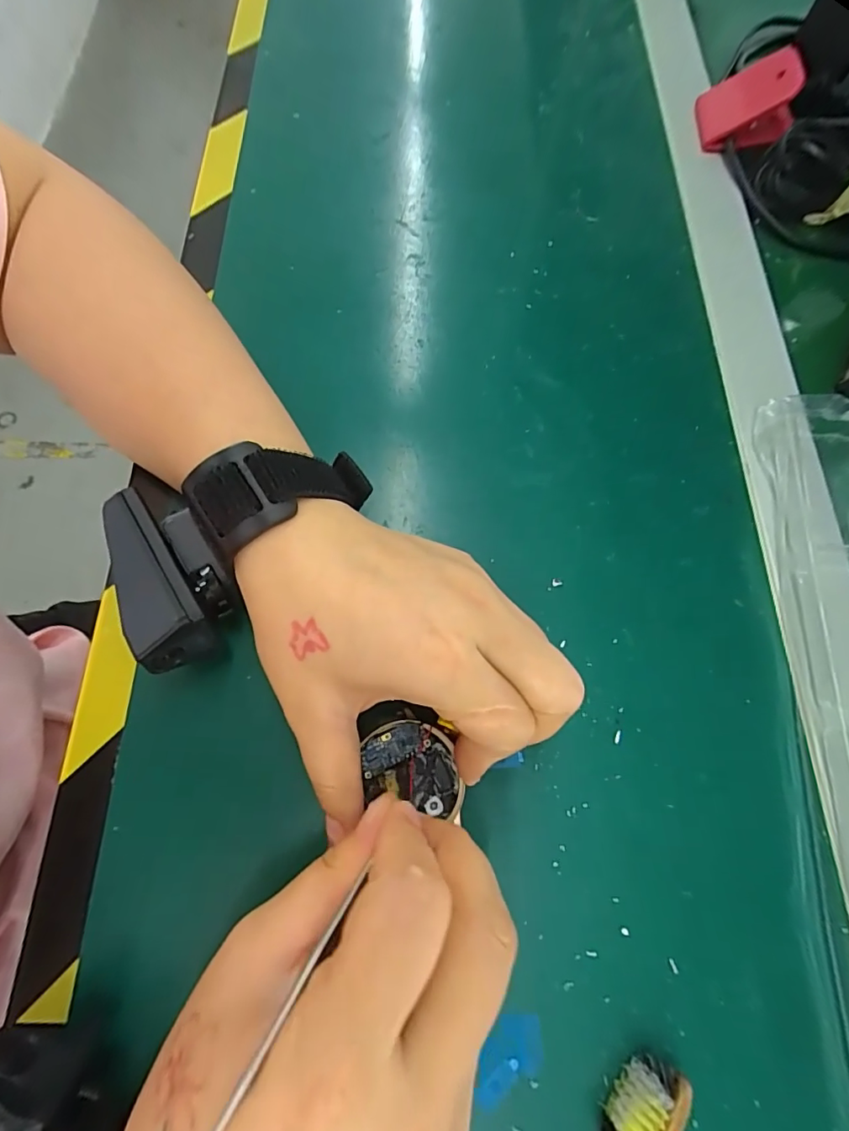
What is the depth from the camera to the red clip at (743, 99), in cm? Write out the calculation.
Opposite edges: (698, 138), (806, 75)
Real span across the line of sight ≈ 8.1 cm
Apparent span = sqrt((806 - 698)^2 + (138 - 75)^2) = 125 px
Focal length ≈ 490 px
Distance = focal length * real span / apparent span = 490 * 8.1 / 125 = 31.8 cm
